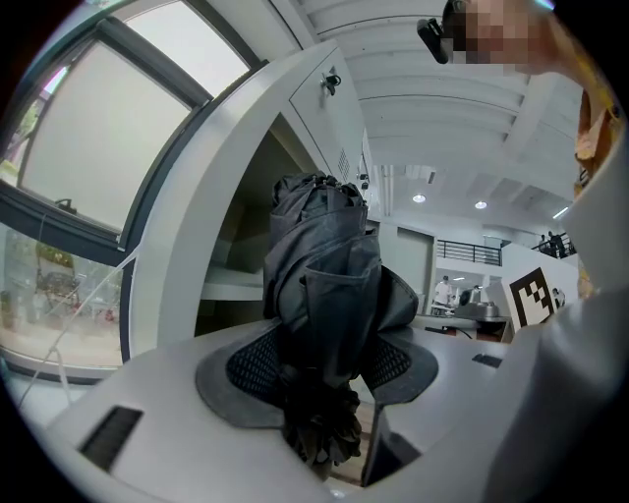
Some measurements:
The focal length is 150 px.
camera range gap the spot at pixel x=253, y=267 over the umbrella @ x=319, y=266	366 mm.
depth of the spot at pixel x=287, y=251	93 mm.
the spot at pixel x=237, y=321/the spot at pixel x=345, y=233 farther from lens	The spot at pixel x=237, y=321.
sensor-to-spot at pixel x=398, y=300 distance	82 mm.
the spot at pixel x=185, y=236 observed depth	84 mm.
